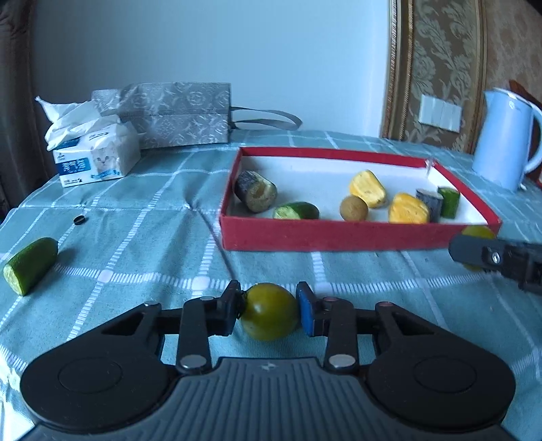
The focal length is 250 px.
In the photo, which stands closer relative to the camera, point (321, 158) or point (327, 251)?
point (327, 251)

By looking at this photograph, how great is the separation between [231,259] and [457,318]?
7.51 inches

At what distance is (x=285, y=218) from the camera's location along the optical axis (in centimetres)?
21.0

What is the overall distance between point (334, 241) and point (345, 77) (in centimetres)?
64.6

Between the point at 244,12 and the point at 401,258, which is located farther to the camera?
the point at 244,12

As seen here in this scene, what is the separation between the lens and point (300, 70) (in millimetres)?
626

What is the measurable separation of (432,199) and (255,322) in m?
0.230

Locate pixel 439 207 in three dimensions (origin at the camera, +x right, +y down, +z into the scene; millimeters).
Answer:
(190, -21, 236)

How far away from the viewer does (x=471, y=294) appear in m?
0.164

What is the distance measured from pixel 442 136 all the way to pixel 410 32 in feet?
1.134

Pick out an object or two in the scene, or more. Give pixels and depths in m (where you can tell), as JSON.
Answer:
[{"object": "checked tablecloth", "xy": [142, 237], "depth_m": 0.222}, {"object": "kettle", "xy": [504, 139]}, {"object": "green tomato", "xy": [270, 311], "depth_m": 0.121}]

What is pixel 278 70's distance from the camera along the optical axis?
0.626 m

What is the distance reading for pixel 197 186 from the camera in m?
0.305

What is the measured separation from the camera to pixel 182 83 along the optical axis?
383mm

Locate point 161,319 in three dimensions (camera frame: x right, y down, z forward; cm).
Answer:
(-4.1, 3.5, 8.6)

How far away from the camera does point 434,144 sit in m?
0.655

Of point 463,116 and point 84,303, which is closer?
point 84,303

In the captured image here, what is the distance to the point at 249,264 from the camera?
19.8 centimetres
